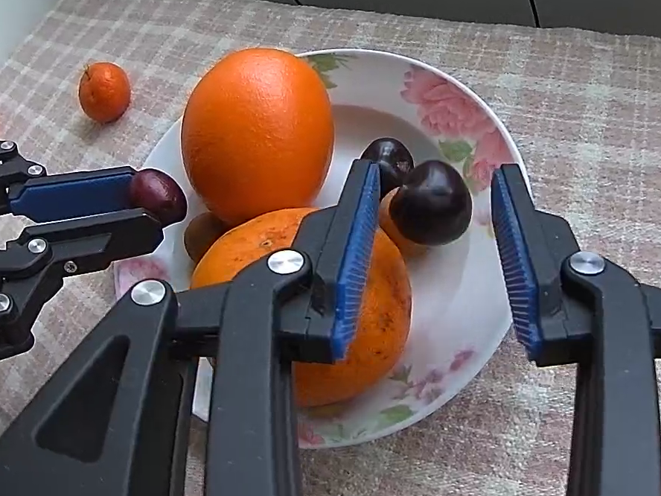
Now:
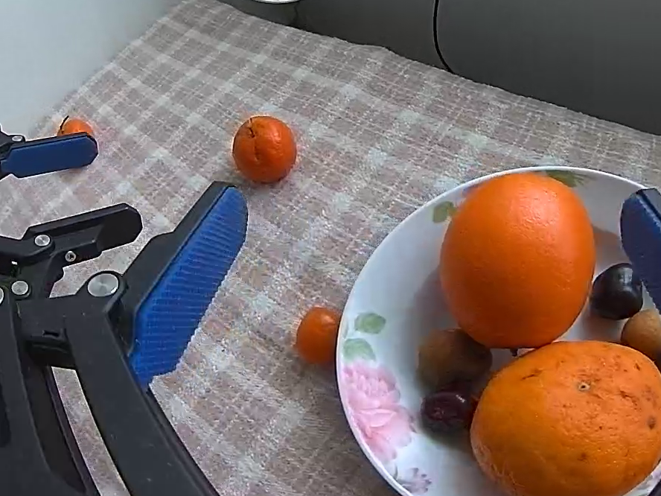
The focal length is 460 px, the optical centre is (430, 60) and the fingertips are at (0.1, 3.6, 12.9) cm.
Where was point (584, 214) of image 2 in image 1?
[323, 83]
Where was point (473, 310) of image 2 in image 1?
[199, 185]
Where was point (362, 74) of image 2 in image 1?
[192, 16]
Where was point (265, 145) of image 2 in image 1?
[98, 85]
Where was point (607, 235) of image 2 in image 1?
[376, 114]
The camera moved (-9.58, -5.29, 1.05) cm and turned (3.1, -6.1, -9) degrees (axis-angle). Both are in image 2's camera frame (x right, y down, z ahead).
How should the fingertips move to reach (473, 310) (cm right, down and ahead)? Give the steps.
In image 1: (199, 185)
Lens distortion: too large to triangulate
Depth ≈ 15.6 cm
Right of the camera ≈ 1.6 cm
Down from the camera ≈ 9.5 cm
Offset = (right, down, depth) - fingertips = (1.6, 9.5, 15.6) - (0.1, 3.6, 12.9) = (1.5, 5.9, 2.7) cm
Between the fingers? no
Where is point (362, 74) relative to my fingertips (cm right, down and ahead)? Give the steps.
In image 1: (192, 16)
Lens distortion: too large to triangulate
Depth ≈ 33.5 cm
Right of the camera = (x - centre x) × depth / focal length = (362 - 430) × 33.5 / 460 = -5.0 cm
Down from the camera = (y - centre y) × depth / focal length = (74 - 60) × 33.5 / 460 = 1.0 cm
Offset = (right, down, depth) - fingertips = (-5.0, 1.0, 33.5) - (0.1, 3.6, 12.9) = (-5.1, -2.6, 20.6) cm
Between the fingers? no
